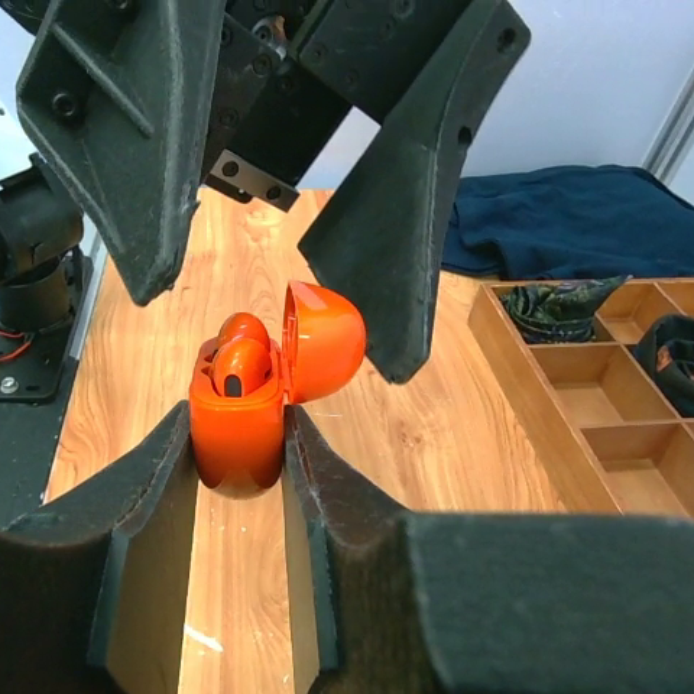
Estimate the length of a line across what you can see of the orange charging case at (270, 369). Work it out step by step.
Real size ≈ 4.7 cm
Opposite edges: (198, 469), (329, 290)
Apparent size = √((329 − 198)² + (469 − 290)²) = 222 px
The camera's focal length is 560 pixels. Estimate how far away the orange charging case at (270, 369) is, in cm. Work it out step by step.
Depth = focal length × real size ÷ apparent size = 560 × 4.7 ÷ 222 = 11.9 cm
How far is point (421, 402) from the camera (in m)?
0.476
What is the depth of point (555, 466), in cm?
41.6
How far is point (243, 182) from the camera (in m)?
0.195
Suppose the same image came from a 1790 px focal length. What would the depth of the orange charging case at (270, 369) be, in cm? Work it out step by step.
Depth = focal length × real size ÷ apparent size = 1790 × 4.7 ÷ 222 = 37.9 cm
